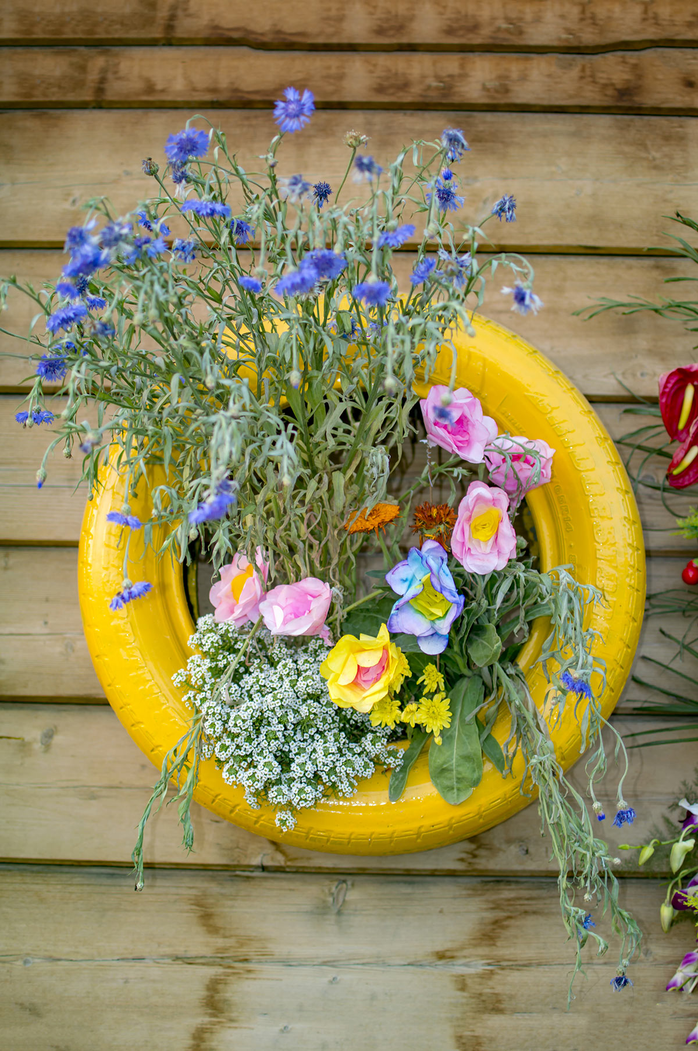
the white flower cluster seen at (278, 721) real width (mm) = 234
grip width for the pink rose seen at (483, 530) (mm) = 62
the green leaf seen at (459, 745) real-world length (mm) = 140
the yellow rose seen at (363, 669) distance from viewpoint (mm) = 972
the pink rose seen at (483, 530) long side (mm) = 94
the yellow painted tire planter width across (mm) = 605
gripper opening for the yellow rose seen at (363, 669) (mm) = 84
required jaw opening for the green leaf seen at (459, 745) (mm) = 53
